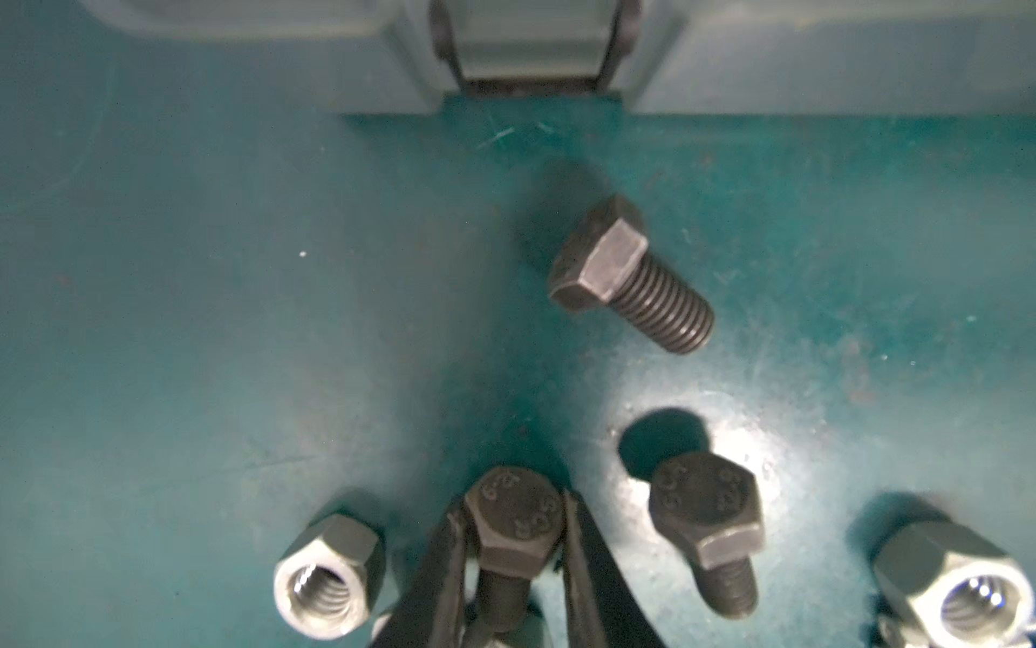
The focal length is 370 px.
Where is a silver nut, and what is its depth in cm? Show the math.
Position in the image: (340, 595)
Endpoints: (290, 546), (371, 608)
Span in the image = sqrt((371 - 290)**2 + (608 - 546)**2) = 102 px
True span ~ 2.5 cm
Depth = focal length * true span / span in the image = 370 * 2.5 / 102 = 9.1 cm
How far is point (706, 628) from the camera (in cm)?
9.9
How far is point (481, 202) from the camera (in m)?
0.087
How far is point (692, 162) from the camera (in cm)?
8.3
